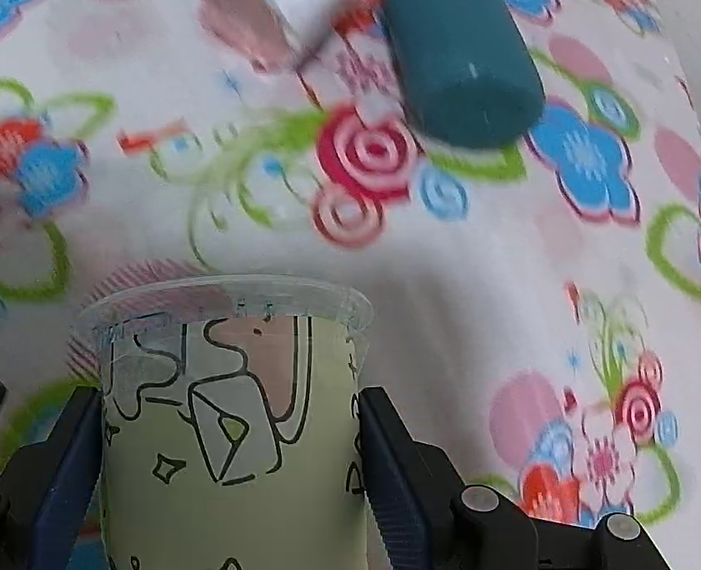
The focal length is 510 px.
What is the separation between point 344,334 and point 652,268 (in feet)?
0.684

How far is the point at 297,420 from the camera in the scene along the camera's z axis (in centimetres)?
9.5

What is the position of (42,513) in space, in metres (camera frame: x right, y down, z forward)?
(-0.046, 0.037, 0.064)

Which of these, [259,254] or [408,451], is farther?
[259,254]

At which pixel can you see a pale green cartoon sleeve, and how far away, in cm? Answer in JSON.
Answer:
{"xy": [233, 451], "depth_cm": 8.8}

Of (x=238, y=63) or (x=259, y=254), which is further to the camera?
(x=238, y=63)

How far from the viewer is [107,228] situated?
0.592 feet

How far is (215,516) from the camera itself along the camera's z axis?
0.275 feet

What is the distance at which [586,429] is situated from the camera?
0.190 metres

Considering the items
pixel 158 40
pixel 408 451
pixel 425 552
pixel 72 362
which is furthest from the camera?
pixel 158 40

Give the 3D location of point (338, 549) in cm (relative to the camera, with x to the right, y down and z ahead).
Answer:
(0.0, 5.2, 9.2)

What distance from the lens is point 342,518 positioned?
95 mm

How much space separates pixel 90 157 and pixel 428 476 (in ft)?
0.606

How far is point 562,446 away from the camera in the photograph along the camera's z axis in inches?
7.24

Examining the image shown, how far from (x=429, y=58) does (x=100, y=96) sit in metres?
0.152

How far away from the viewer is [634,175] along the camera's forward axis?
0.267 meters

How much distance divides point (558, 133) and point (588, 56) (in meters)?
0.110

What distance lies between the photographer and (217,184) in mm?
200
